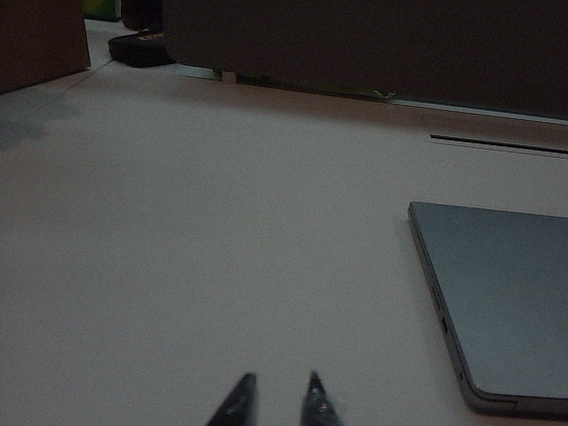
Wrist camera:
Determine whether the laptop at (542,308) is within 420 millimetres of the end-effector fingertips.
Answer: yes
